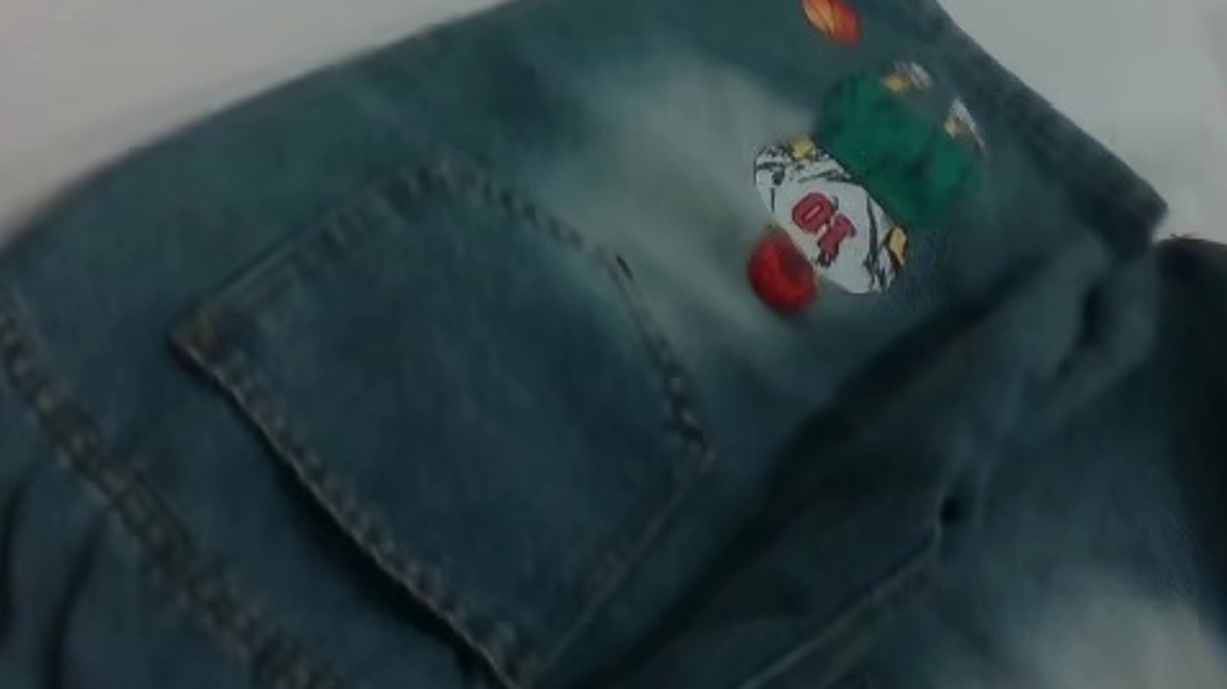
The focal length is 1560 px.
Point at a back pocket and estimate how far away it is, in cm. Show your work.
Location: (456, 368)
Endpoints: (325, 222), (632, 561)
Size in the image = √((632 − 325)² + (561 − 222)²) = 457 px
True size ≈ 11.6 cm
Depth = focal length × true size / size in the image = 1560 × 11.6 / 457 = 39.6 cm
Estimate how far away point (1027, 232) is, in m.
0.563
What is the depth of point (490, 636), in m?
0.362
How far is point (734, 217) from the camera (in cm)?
49.2
